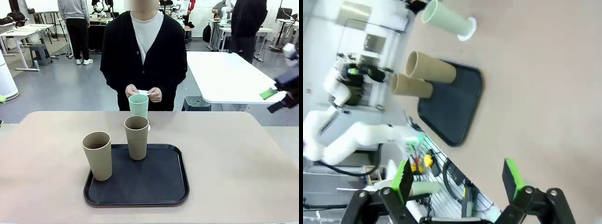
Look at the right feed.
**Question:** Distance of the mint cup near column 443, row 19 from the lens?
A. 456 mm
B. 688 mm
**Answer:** A.

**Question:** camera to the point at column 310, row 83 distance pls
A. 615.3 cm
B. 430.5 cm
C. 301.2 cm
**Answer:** C.

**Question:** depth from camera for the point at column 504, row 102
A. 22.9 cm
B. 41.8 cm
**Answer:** B.

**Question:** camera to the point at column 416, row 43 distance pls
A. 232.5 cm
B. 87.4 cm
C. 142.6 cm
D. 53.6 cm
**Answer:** B.

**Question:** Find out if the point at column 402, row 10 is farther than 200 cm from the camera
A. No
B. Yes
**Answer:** B.

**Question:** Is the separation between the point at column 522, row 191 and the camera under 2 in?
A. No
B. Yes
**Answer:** A.

